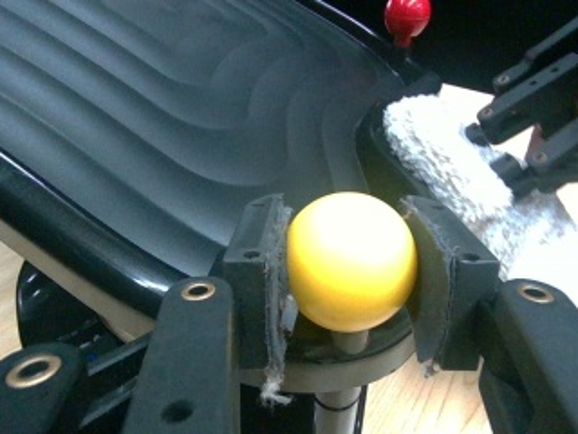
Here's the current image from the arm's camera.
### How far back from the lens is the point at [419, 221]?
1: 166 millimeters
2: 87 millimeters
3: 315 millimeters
2

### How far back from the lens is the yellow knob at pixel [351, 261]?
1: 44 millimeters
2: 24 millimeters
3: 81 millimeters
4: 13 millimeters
3

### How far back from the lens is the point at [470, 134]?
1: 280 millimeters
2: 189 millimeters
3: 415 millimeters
2

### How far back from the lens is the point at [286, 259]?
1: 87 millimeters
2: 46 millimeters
1

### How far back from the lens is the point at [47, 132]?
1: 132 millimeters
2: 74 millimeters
1

